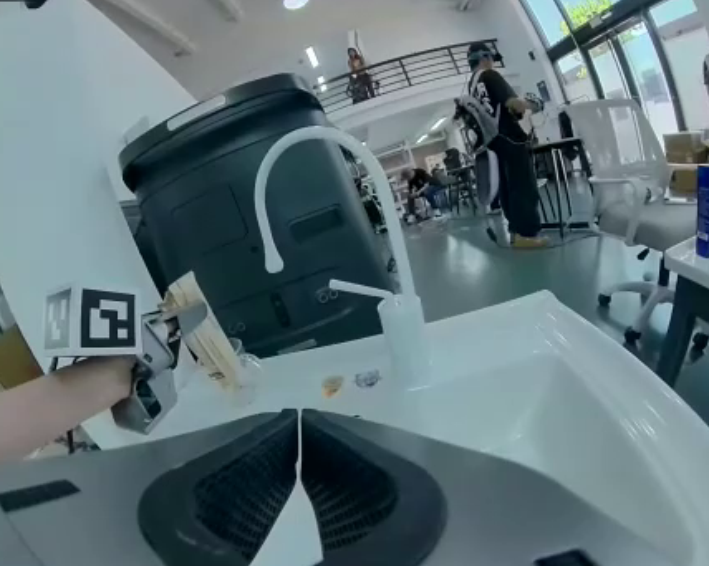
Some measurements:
Which is the more distant of the surface at column 322, row 407 and the surface at column 133, row 93?
Answer: the surface at column 133, row 93
From where the camera sits, does the surface at column 254, row 211 lie nearer than the surface at column 426, row 164?
Answer: yes
Depth to the surface at column 403, row 492, please. [cm] Roughly is fine. Write numbers in words.
Answer: five centimetres
Depth order question: does the surface at column 353, row 144 come after the surface at column 408, row 211 going away from the camera?
Answer: no
Say how far the surface at column 254, row 211 is from the surface at column 426, row 164. [cm] Roughly is fine. Write numbers in words.
Answer: five hundred three centimetres
Quick check: how far is the surface at column 322, row 407 from the surface at column 353, row 144, in cm? Roughly is fine. Write numbers in words.
Answer: thirty-four centimetres
